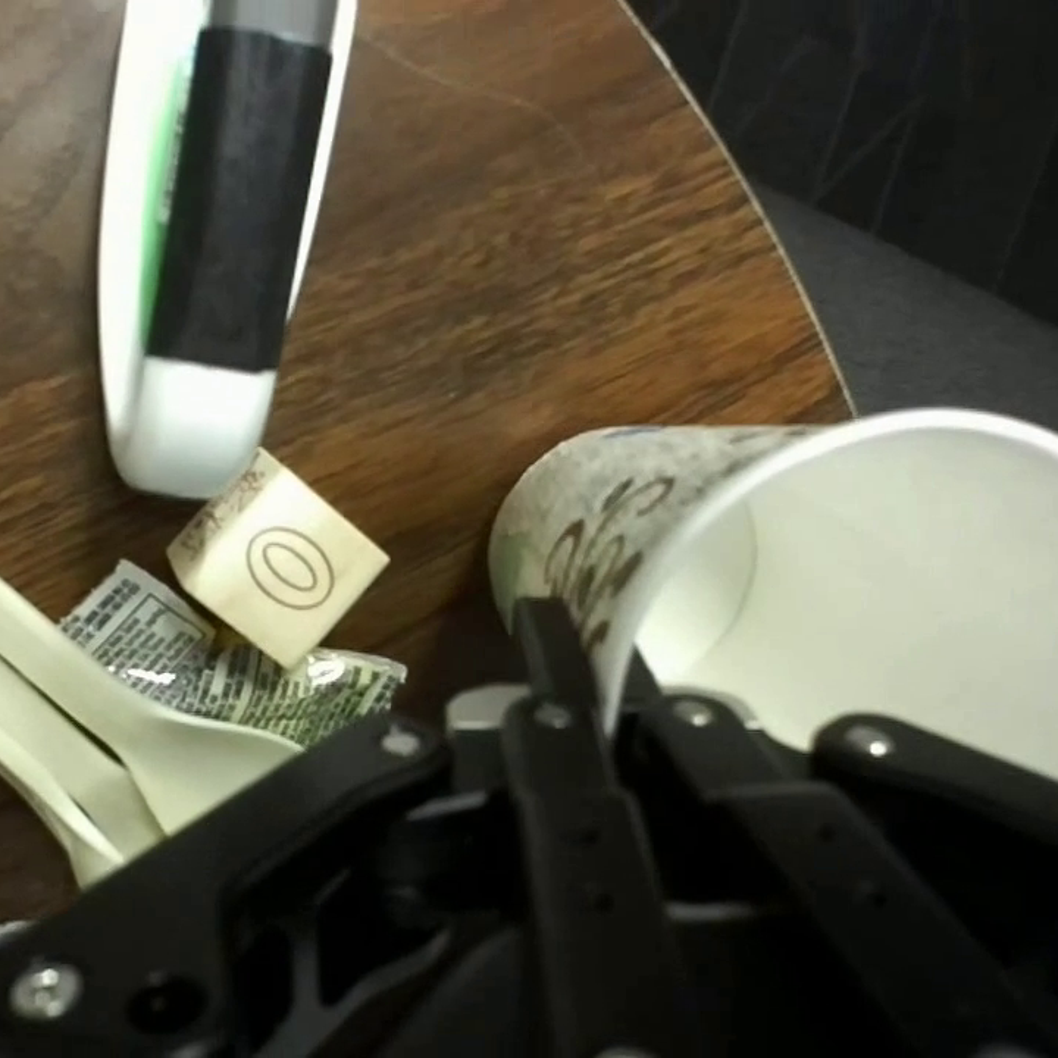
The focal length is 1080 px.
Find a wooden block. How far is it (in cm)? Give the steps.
Pixel: (287, 565)
Opposite edges: (221, 621), (326, 501)
Apparent size = sqrt((326 - 221)^2 + (621 - 501)^2) = 159 px
True size: about 3.2 cm
Distance from the camera = focal length * true size / apparent size = 1080 * 3.2 / 159 = 21.7 cm
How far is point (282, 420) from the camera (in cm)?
24.0
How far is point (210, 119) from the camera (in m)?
0.162
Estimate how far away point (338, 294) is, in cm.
23.6
